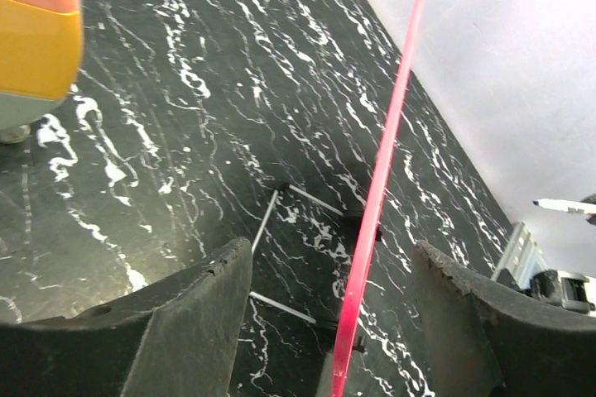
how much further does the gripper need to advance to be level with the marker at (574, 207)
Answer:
4.3 inches
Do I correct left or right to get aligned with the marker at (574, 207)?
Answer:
right
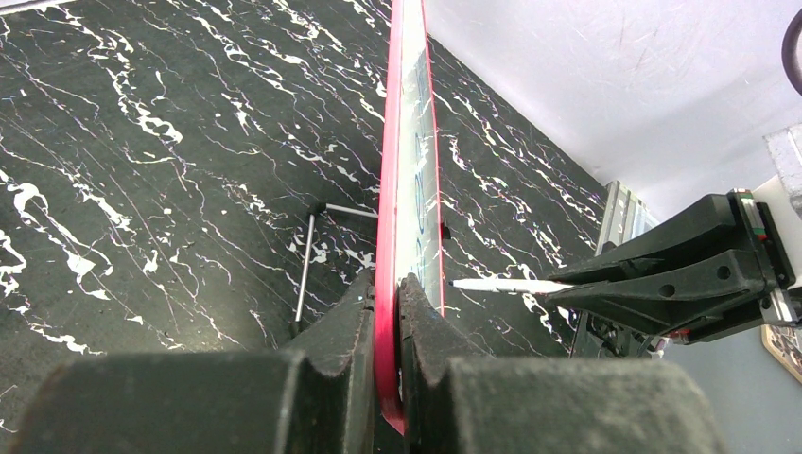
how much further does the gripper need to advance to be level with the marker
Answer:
3.1 inches
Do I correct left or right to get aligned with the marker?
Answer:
right
